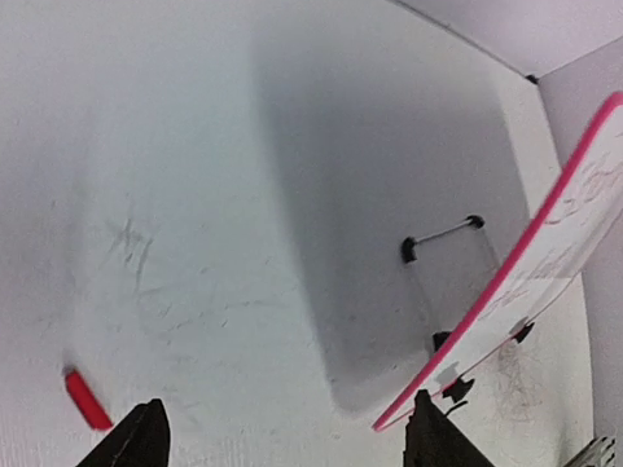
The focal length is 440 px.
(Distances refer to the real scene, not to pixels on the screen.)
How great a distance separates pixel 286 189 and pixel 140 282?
0.148 metres

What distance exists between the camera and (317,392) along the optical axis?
1.133ft

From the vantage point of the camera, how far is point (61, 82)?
27.4 cm

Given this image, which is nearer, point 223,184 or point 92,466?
point 92,466

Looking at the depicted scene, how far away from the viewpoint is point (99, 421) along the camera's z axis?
0.796 feet

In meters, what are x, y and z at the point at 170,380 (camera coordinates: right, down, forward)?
(-0.095, 0.102, 0.281)

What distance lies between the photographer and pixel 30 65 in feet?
0.855

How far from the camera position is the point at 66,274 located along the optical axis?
25.5 cm

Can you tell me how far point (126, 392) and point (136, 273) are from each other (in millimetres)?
81

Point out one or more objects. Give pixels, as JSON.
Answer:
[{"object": "wire stand", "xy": [441, 237]}]

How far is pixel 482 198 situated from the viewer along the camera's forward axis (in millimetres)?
553

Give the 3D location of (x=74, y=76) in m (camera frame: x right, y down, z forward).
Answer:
(-0.176, -0.114, 0.280)

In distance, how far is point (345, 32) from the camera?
47.0cm

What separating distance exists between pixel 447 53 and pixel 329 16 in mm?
230

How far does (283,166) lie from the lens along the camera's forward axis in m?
0.375

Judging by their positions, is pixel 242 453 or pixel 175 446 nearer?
pixel 175 446

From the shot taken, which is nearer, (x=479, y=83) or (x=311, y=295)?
(x=311, y=295)

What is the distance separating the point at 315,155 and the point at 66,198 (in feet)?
0.725
